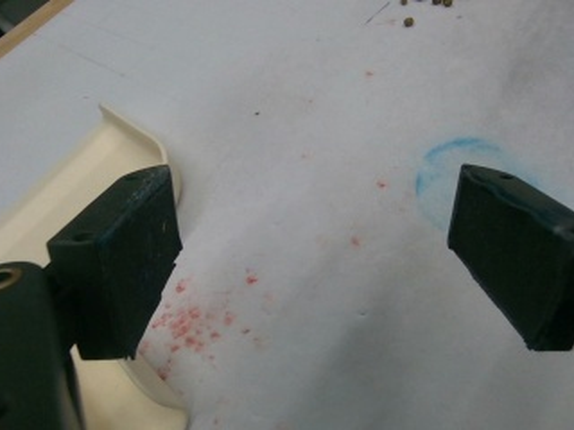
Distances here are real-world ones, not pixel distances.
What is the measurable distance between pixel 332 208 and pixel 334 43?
0.113 meters

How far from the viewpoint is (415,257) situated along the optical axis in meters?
0.149

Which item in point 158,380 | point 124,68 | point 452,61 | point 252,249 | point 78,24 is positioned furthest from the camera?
point 78,24

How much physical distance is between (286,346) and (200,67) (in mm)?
189

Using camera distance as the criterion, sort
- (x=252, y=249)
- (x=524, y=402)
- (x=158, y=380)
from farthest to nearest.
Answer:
1. (x=252, y=249)
2. (x=158, y=380)
3. (x=524, y=402)

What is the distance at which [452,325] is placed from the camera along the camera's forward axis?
13.3 cm

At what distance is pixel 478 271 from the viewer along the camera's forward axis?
9.7cm

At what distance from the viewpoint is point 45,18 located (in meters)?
0.384

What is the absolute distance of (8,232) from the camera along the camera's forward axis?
0.218 m

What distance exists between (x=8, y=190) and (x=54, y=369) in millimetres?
236

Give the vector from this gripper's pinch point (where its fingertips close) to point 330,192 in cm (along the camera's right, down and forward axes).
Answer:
(1.3, -0.5, 6.7)

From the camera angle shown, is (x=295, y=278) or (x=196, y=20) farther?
(x=196, y=20)

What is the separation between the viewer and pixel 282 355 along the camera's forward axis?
0.144 metres

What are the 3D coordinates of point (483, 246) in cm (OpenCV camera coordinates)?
(4.8, 0.8, 9.4)

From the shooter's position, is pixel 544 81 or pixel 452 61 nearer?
pixel 544 81

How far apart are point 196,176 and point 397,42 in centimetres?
13.1

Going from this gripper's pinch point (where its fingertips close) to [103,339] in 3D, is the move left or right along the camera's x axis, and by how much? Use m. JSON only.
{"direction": "left", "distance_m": 0.044}

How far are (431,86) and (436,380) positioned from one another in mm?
135

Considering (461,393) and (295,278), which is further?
(295,278)

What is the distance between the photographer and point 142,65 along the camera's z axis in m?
0.272

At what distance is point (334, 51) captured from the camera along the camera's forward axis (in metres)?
0.223

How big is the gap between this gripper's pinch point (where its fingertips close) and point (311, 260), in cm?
5.7

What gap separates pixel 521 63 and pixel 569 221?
141 mm

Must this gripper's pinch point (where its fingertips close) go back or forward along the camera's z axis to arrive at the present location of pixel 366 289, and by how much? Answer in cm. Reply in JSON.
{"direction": "forward", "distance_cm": 4.0}

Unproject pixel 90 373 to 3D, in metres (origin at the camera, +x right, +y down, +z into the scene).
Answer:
(-0.080, 0.065, 0.159)

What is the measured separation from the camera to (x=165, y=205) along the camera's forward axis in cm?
10.3

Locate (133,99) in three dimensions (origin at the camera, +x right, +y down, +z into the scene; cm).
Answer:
(-10.0, -7.5, 25.4)
